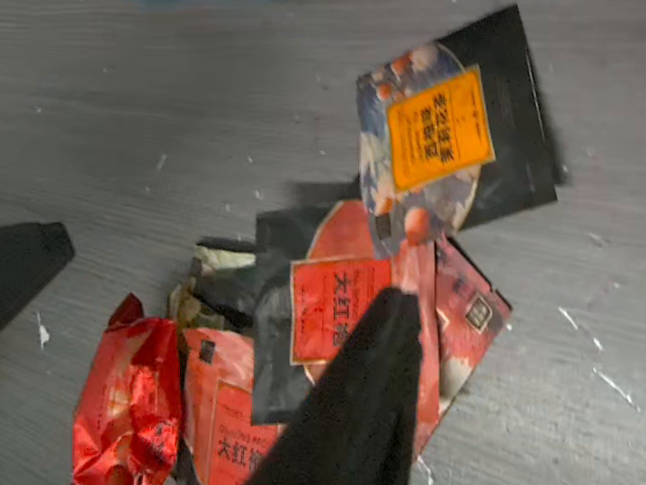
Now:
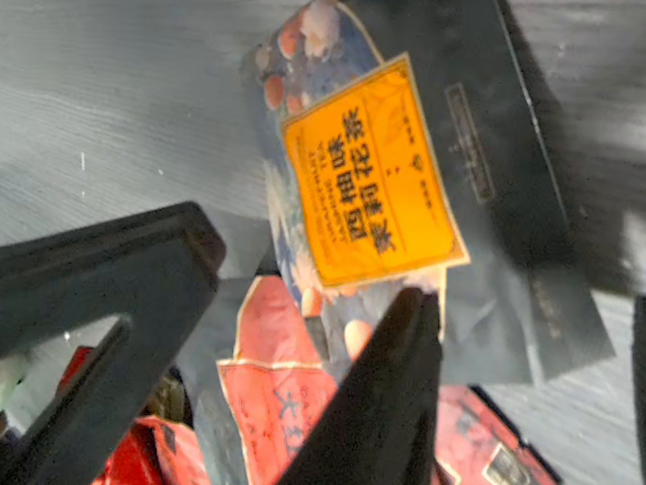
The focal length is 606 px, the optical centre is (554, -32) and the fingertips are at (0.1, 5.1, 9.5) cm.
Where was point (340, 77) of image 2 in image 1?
[435, 79]
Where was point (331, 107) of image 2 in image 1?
[426, 94]
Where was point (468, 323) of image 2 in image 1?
[489, 190]
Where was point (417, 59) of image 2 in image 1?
[483, 68]
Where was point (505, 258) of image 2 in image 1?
[519, 154]
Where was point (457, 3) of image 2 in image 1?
[505, 45]
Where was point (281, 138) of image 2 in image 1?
[384, 114]
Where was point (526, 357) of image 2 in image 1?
[515, 202]
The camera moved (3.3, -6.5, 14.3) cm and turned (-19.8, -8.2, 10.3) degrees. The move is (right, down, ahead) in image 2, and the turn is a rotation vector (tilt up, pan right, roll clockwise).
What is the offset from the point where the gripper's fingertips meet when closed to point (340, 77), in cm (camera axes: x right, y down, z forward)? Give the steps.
Same point in image 1: (435, 79)
Lens distortion: small
Without the rotation = (435, 79) rotated by (19.8, 8.2, -10.3) degrees = (527, -120)
Disparity in y = -120 − 77 = -197 px
Pixels from centre = -120 − (-32) = -88 px
Depth = (focal length × move down − pixels from centre × move ahead) ÷ disparity = (606 × (-6.5) − (-88) × 14.3) ÷ (-197) = (-3939 − (-1258.4)) ÷ (-197) = -2680.6 ÷ (-197) = 13.6 cm
Right of the camera = (x − centre x) × depth ÷ focal length = (340 − 554) × 13.6 ÷ 606 = -4.8 cm
Down from the camera = (y − centre y) × depth ÷ focal length = (77 − (-32)) × 13.6 ÷ 606 = 2.4 cm
Offset = (right, down, depth) − fingertips = (-4.8, 2.4, 13.6) − (0.1, 5.1, 9.5) = (-4.9, -2.7, 4.1) cm
Between the fingers? no
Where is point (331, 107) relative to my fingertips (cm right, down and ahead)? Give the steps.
Same point in image 1: (426, 94)
Lens distortion: small
Without the rotation = (426, 94) rotated by (19.8, 8.2, -10.3) degrees = (521, -105)
Disparity in y = -105 − 107 = -212 px
Pixels from centre = -105 − (-32) = -73 px
Depth = (focal length × move down − pixels from centre × move ahead) ÷ disparity = (606 × (-6.5) − (-73) × 14.3) ÷ (-212) = (-3939 − (-1043.9)) ÷ (-212) = -2895.1 ÷ (-212) = 13.7 cm
Right of the camera ≈ -5.0 cm
Down from the camera ≈ 2.9 cm
Offset = (right, down, depth) − fingertips = (-5.0, 2.9, 13.7) − (0.1, 5.1, 9.5) = (-5.1, -2.2, 4.2) cm
Between the fingers? no
